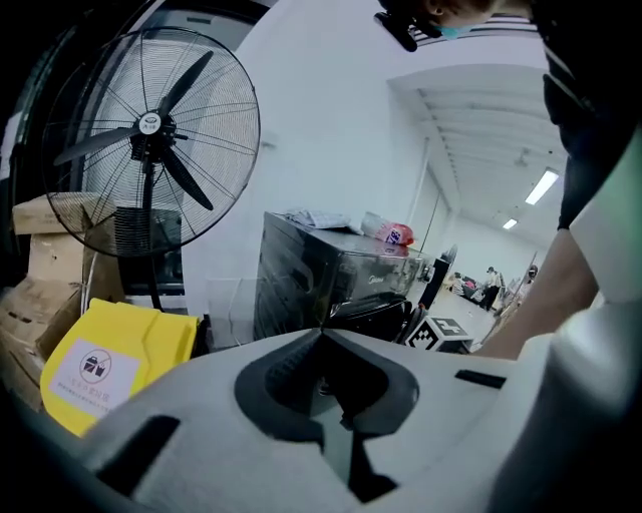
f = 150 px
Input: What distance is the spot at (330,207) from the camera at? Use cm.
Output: Roughly 111.1 cm
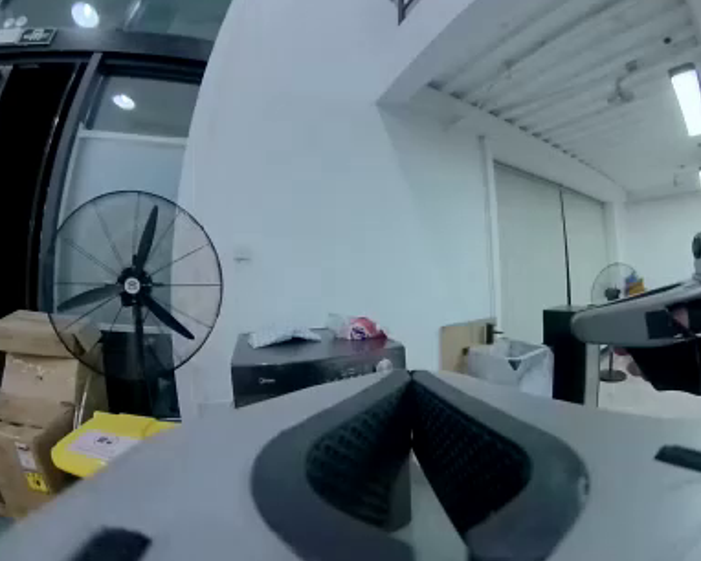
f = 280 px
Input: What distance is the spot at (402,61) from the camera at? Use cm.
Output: Roughly 147.9 cm
